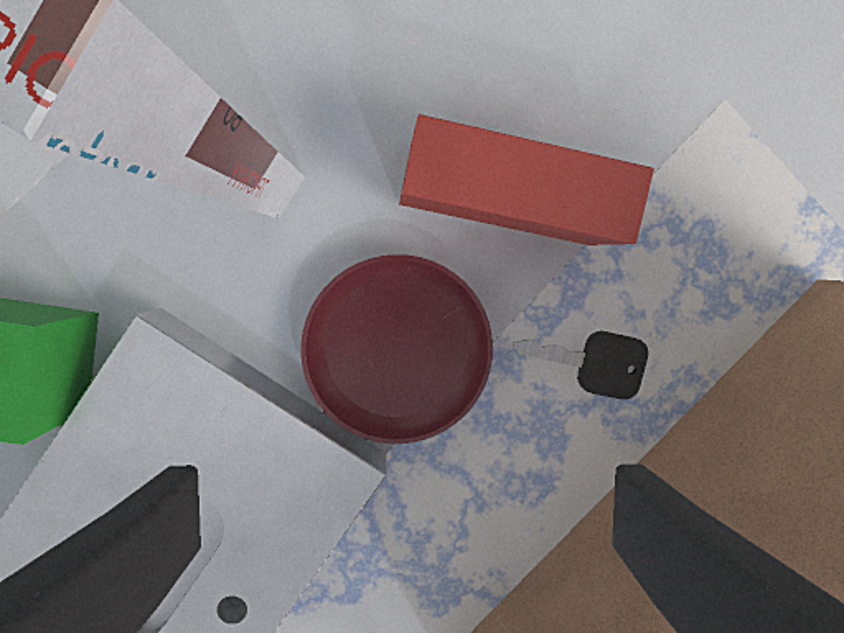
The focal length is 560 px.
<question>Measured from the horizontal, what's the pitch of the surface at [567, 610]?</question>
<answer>Approx. 90°</answer>
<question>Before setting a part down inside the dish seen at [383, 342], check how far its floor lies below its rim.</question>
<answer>Approx. 0.010 m</answer>
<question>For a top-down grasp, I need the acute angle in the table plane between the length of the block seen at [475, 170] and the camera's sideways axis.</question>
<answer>Approx. 12°</answer>
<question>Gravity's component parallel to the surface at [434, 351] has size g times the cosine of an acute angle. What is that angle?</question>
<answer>Approx. 90°</answer>
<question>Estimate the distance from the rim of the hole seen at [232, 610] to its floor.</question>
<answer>Approx. 0.012 m</answer>
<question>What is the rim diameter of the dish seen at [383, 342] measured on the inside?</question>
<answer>Approx. 0.072 m</answer>
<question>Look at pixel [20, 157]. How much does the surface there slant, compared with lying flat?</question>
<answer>Approx. 0°</answer>
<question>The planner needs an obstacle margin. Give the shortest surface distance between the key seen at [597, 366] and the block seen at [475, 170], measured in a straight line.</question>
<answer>Approx. 0.037 m</answer>
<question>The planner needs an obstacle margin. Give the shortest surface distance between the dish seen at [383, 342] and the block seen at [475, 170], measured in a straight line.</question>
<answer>Approx. 0.019 m</answer>
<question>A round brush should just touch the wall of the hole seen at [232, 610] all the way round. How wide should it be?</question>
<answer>Approx. 0.012 m</answer>
